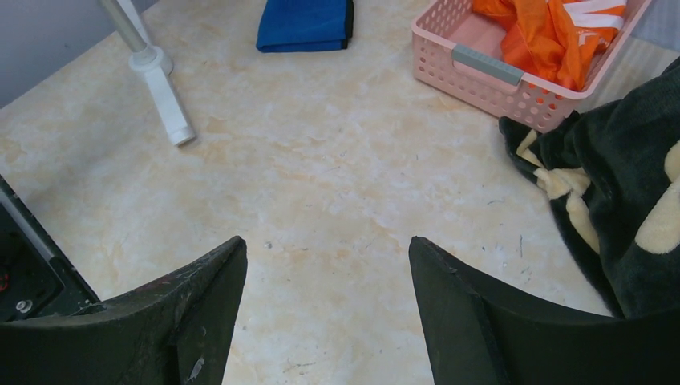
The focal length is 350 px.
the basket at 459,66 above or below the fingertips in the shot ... above
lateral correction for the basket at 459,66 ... right
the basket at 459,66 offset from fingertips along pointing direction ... 29.8 centimeters
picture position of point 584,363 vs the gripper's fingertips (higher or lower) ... lower
